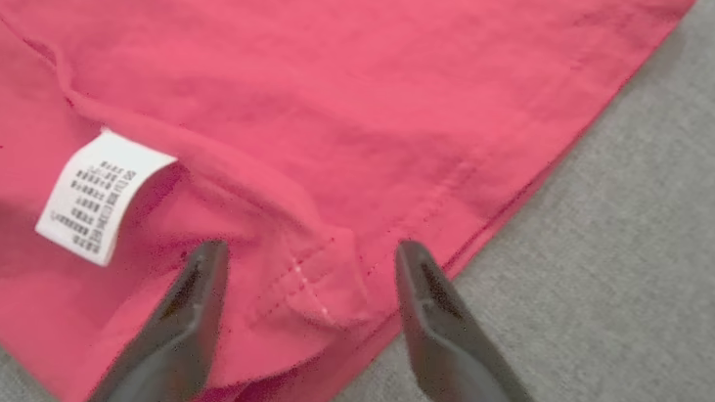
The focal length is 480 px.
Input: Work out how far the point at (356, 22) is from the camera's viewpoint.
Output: 16.3 cm
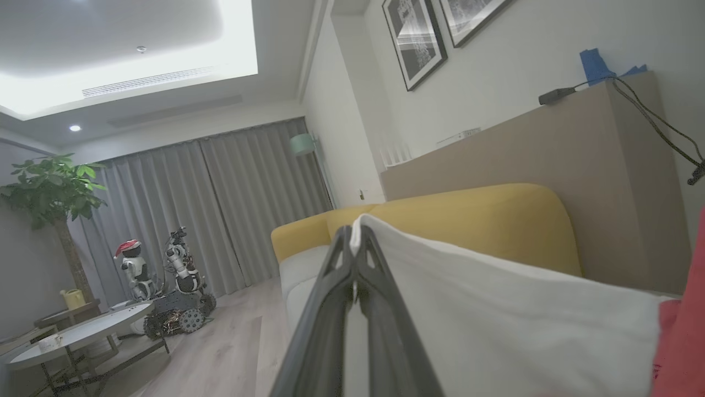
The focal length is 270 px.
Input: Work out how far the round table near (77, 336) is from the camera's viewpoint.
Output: 149.0 cm
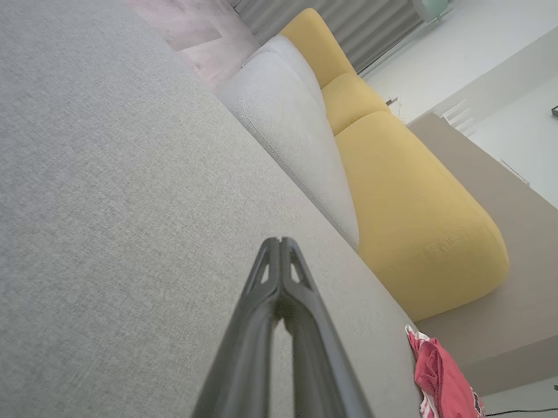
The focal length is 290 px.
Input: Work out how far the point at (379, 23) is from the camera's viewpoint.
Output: 319.7 cm
